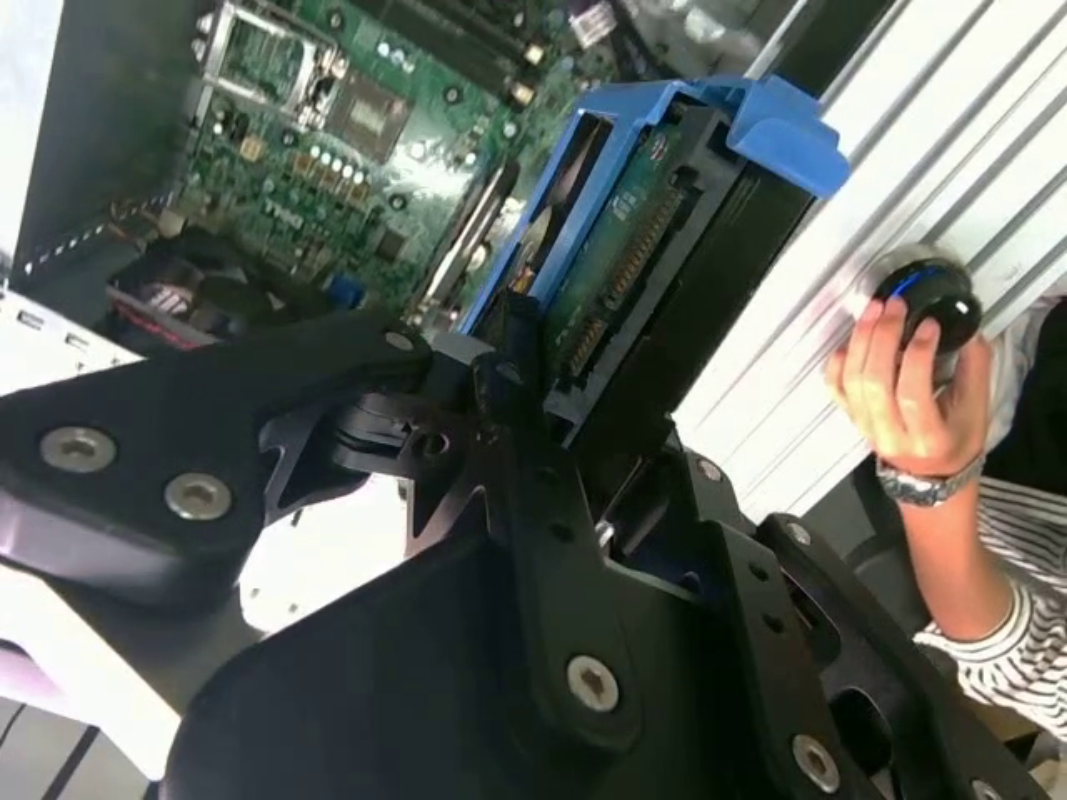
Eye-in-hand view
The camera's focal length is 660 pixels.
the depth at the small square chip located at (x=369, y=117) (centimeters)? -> 39.6 centimeters
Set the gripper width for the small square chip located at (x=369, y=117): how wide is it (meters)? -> 0.040 meters
